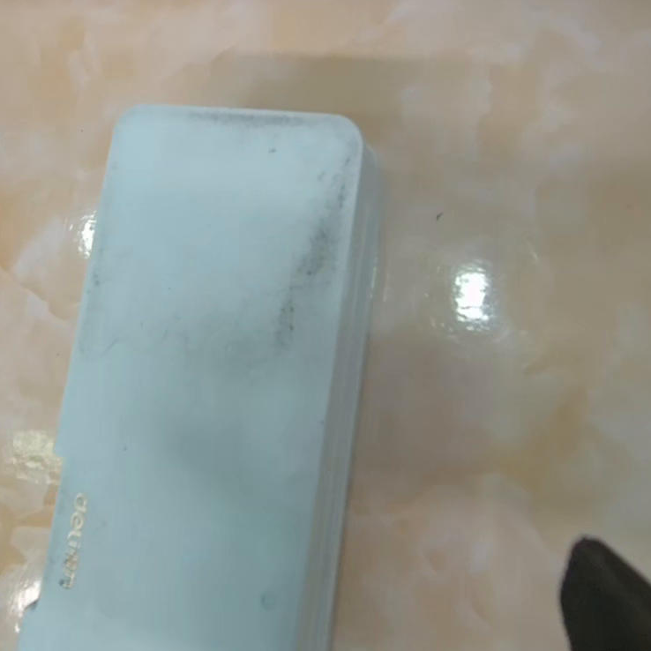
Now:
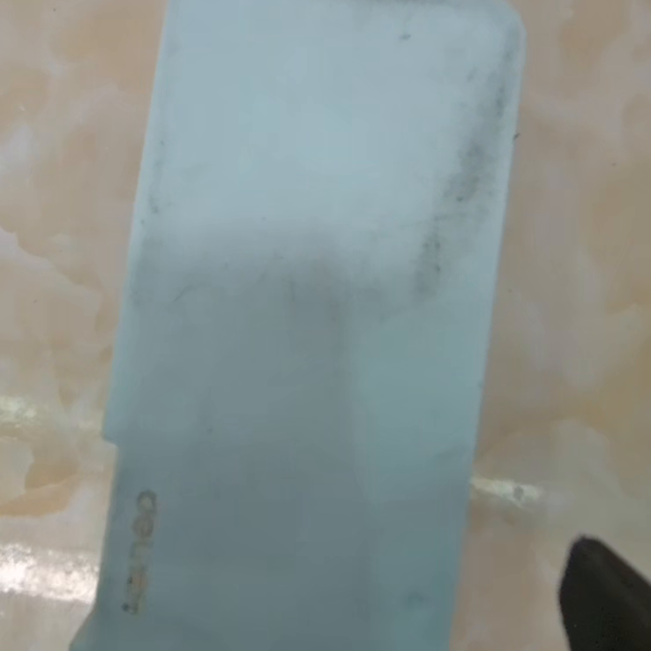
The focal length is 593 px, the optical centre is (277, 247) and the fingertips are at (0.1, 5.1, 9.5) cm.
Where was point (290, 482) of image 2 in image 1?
[179, 493]
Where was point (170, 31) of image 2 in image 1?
[112, 155]
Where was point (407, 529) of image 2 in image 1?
[264, 538]
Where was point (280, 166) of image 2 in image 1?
[181, 250]
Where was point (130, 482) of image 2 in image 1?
[70, 487]
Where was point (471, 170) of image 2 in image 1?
[318, 250]
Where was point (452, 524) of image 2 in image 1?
[302, 538]
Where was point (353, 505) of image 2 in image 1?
[223, 515]
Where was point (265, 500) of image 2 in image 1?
[161, 507]
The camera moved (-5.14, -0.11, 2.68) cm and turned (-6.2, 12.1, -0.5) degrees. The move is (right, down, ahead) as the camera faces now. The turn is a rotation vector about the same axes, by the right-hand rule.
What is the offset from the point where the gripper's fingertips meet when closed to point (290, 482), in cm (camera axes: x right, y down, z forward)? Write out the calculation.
Same point in image 1: (179, 493)
Lens distortion: small
With the camera's turn undone = (179, 493) rotated by (6.2, -12.1, 0.5) degrees = (48, 431)
Disparity in x = 48 - 290 = -242 px
Pixels from centre = 48 - 277 = -229 px
Depth = (focal length × move right - pixels from centre × move ahead) / disparity = (593 × (-5.14) - (-229) × 2.68) / (-242) = (-3048.02 - (-613.72)) / (-242) = -2434.3 / (-242) = 10.1 cm
Right of the camera ≈ 0.2 cm
Down from the camera ≈ 3.7 cm
Offset = (right, down, depth) - fingertips = (0.2, 3.7, 10.1) - (0.1, 5.1, 9.5) = (0.1, -1.4, 0.6) cm
Would closing now pinch that exact spot? maybe
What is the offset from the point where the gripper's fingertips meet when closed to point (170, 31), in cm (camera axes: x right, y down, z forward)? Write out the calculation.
Same point in image 1: (112, 155)
Lens distortion: small
With the camera's turn undone = (112, 155) rotated by (6.2, -12.1, 0.5) degrees = (-39, 74)
Disparity in x = -39 - 170 = -209 px
Pixels from centre = -39 - 277 = -316 px
Depth = (focal length × move right - pixels from centre × move ahead) / disparity = (593 × (-5.14) - (-316) × 2.68) / (-209) = (-3048.02 - (-846.88)) / (-209) = -2201.14 / (-209) = 10.5 cm
Right of the camera ≈ -1.9 cm
Down from the camera ≈ -3.6 cm
Offset = (right, down, depth) - fingertips = (-1.9, -3.6, 10.5) - (0.1, 5.1, 9.5) = (-2.0, -8.7, 1.0) cm
Would closing now pinch that exact spot? no
